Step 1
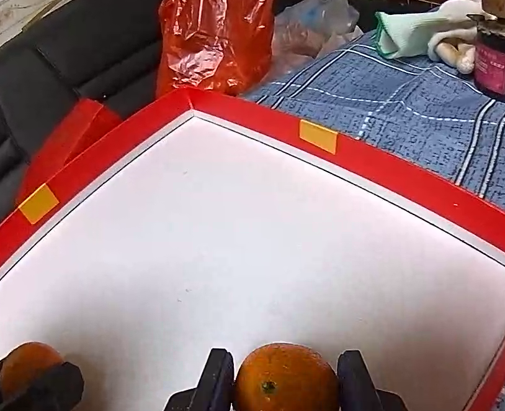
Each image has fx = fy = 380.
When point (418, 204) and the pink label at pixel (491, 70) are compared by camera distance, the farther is the pink label at pixel (491, 70).
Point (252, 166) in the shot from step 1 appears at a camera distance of 229 mm.
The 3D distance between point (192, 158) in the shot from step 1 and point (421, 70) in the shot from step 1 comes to 197 mm.
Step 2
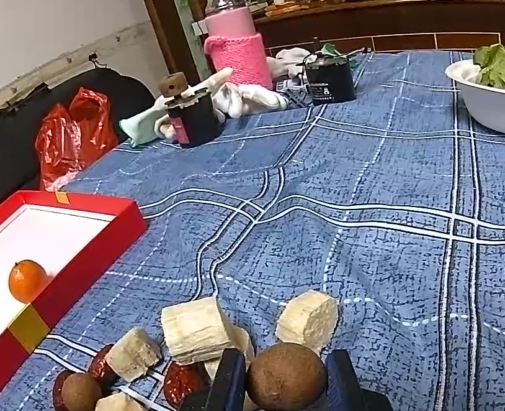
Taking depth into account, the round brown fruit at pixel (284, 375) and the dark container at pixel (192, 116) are 383 mm apart.
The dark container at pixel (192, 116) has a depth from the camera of 446 mm.
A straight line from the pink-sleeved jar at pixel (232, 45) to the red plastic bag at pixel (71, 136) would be 617 mm long.
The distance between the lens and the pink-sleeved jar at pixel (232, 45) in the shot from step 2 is 512 mm.
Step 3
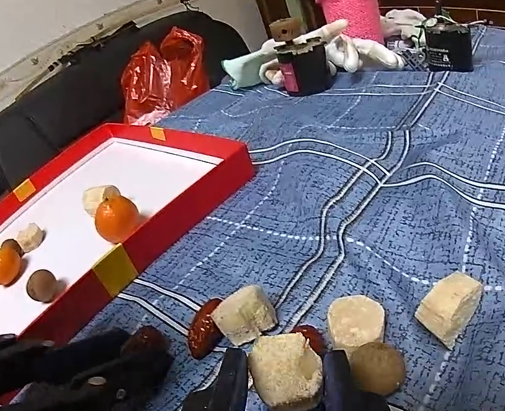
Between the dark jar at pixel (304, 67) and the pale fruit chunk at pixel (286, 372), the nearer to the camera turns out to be the pale fruit chunk.
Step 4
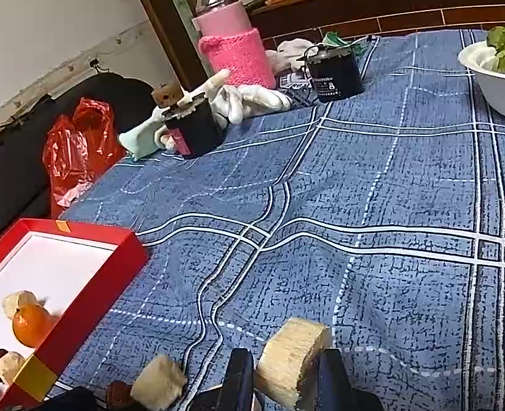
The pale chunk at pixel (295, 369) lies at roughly 105 mm from the camera.
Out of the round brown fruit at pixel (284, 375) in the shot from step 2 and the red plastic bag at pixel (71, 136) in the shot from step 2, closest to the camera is the round brown fruit.
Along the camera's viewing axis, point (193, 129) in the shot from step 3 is 416 mm out.
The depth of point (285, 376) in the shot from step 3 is 108 mm.
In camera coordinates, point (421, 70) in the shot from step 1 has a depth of 282 mm.
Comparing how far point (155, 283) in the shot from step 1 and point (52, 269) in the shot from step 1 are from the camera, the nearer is point (155, 283) in the shot from step 1.
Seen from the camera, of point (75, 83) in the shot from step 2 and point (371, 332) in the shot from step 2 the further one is point (75, 83) in the shot from step 2.
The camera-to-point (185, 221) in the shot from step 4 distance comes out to 311 mm.
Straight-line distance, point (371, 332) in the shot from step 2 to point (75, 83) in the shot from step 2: 1514 mm.
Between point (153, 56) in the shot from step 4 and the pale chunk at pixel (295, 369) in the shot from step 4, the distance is 1954 mm.
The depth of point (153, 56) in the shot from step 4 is 1804 mm.
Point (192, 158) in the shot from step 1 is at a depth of 250 mm.
